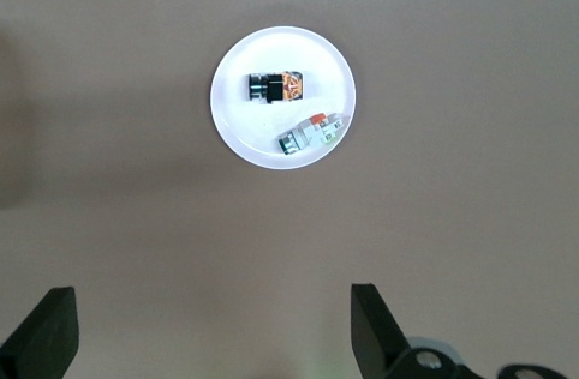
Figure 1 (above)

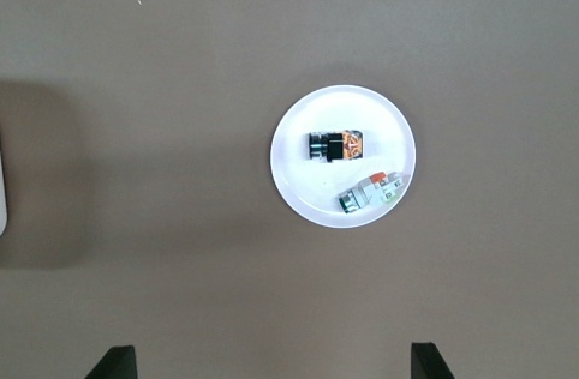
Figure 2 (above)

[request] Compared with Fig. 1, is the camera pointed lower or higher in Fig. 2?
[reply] higher
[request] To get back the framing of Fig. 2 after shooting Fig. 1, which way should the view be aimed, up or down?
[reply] up
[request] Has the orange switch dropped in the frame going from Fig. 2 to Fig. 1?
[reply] no
